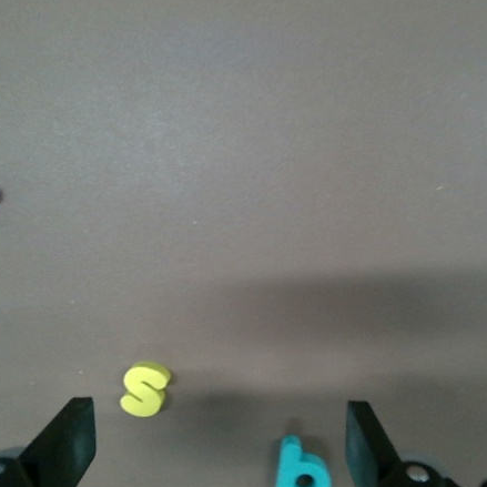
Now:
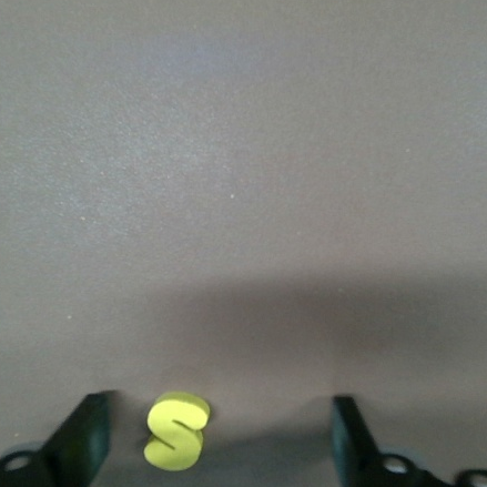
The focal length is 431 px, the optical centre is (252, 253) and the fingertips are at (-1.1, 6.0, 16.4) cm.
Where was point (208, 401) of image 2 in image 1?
[172, 369]
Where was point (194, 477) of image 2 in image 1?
[160, 423]
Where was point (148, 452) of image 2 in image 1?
[123, 402]
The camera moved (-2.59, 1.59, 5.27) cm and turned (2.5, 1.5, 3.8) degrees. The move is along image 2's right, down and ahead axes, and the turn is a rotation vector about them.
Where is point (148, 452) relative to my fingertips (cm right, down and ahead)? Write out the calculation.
Same point in image 1: (123, 402)
Lens distortion: small
With the camera's turn undone = (123, 402) rotated by (-2.5, -1.5, -3.8) degrees = (119, 434)
Shift in x = 119 − 148 = -29 px
Pixels from centre = 119 − 252 = -133 px
Depth = (focal length × move right − pixels from centre × move ahead) / shift = (431 × (-2.59) − (-133) × 5.27) / (-29) = (-1116.29 − (-700.91)) / (-29) = -415.38 / (-29) = 14.3 cm
Right of the camera = (x − centre x) × depth / focal length = (148 − 252) × 14.3 / 431 = -3.5 cm
Down from the camera = (y − centre y) × depth / focal length = (452 − 253) × 14.3 / 431 = 6.6 cm
From the fingertips = (right, down, depth) − fingertips = (-3.5, 6.6, 14.3) − (-1.1, 6.0, 16.4) = (-2.4, 0.6, -2.1) cm
Would the fingertips close on that exact spot? maybe
